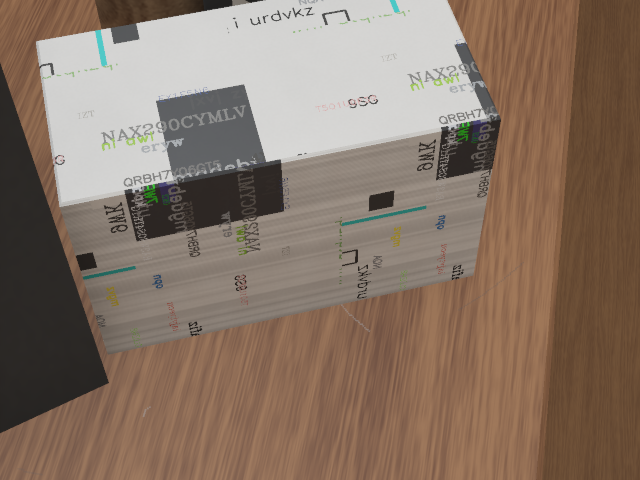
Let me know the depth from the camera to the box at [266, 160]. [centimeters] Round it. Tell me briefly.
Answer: About 31cm.
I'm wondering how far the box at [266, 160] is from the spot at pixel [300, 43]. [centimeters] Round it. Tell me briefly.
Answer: About 5cm, straight-line.
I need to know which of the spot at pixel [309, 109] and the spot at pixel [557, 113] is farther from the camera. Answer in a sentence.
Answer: The farther one is the spot at pixel [557, 113].
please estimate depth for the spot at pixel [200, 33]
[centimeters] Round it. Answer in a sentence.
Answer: The camera is 34cm from the spot at pixel [200, 33].
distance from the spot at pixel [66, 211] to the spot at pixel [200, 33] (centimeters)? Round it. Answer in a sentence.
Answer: I get 7cm.
